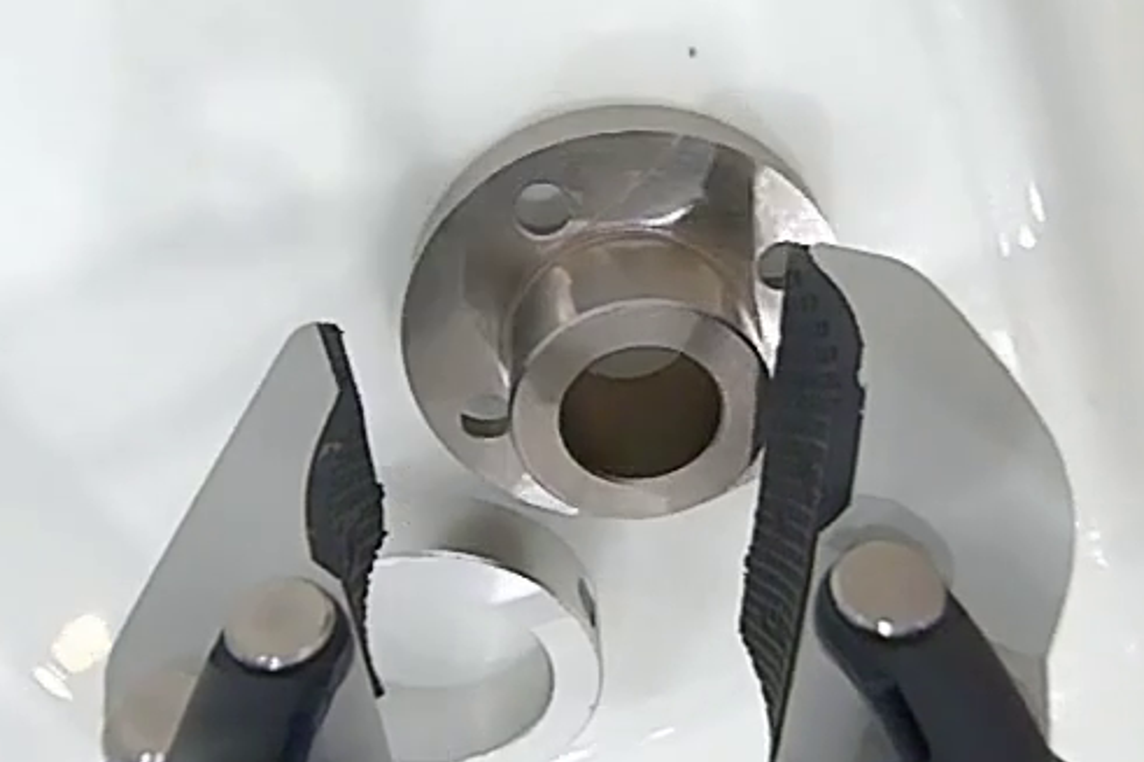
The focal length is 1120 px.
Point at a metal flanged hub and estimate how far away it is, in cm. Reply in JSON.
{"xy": [588, 327], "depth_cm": 12.3}
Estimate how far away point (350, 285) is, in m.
0.142
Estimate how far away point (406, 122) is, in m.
0.131
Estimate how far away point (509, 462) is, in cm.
14.0
